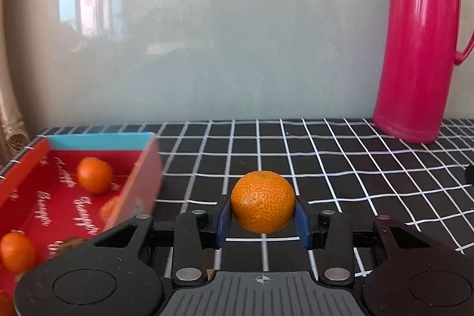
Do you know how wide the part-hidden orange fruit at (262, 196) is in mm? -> The span of the part-hidden orange fruit at (262, 196) from edge to edge is 34 mm.
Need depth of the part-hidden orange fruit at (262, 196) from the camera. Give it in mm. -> The distance from the camera to the part-hidden orange fruit at (262, 196) is 124 mm.
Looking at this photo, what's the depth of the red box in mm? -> Judging by eye, the red box is 210 mm from the camera.
